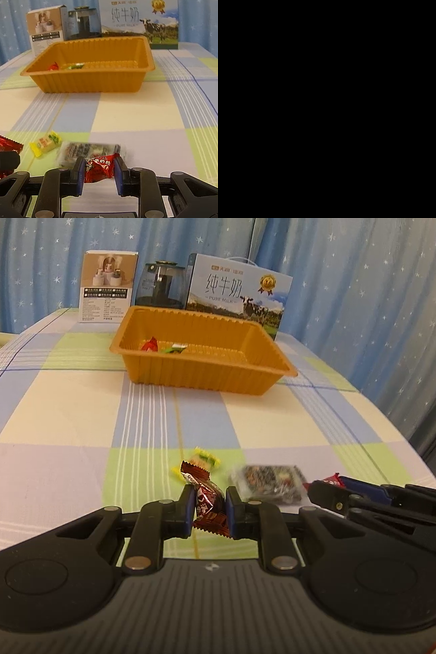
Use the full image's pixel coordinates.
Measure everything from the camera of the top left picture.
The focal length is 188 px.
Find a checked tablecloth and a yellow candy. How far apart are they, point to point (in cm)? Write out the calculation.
Checked tablecloth: at (149, 115), depth ≈ 31.0 cm
Yellow candy: at (46, 143), depth ≈ 25.9 cm
Offset in the image plane ≈ 16.6 cm
Depth offset = 31.0 − 25.9 = 5.1 cm
Distance = √(offset in the image plane² + depth offset²) = √(16.6² + 5.1²) = 17.4 cm
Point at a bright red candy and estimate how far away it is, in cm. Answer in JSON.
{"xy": [99, 167], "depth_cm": 13.5}
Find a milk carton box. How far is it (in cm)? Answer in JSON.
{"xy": [138, 22], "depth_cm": 58.0}
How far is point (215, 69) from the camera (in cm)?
44.1
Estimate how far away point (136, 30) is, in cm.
59.7
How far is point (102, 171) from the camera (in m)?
0.134
